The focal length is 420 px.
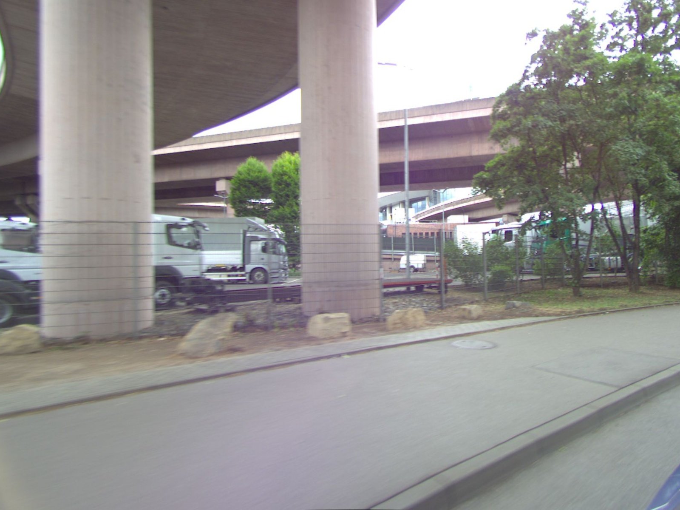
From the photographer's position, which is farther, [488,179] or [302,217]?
[488,179]

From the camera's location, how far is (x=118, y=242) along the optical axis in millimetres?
8588

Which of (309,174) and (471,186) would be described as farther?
(471,186)

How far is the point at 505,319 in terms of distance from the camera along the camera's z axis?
8437 millimetres

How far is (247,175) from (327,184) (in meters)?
31.7

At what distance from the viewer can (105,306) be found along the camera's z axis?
27.4 ft

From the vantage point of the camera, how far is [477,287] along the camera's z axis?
1547cm

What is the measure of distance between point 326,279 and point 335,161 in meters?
2.65

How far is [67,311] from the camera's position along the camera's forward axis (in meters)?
8.21

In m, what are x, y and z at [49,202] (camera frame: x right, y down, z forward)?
(-5.59, -0.99, 8.40)

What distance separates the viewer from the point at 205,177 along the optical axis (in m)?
55.0

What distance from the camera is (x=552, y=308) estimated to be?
9569 millimetres

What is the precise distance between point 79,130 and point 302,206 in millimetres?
4743

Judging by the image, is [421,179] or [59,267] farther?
[421,179]

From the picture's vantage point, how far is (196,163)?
55.6m

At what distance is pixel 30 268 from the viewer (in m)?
7.57

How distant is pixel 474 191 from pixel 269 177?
95.2 feet

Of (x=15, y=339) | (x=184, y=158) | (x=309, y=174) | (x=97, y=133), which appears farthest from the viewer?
(x=184, y=158)

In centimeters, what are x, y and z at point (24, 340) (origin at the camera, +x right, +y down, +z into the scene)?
(-501, 131, 697)

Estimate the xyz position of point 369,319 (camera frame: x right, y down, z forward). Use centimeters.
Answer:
(68, 138, 943)

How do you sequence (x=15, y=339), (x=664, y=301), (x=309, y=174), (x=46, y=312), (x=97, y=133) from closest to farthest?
(x=15, y=339) < (x=46, y=312) < (x=97, y=133) < (x=309, y=174) < (x=664, y=301)

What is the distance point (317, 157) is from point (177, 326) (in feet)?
15.5

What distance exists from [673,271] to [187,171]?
5311cm
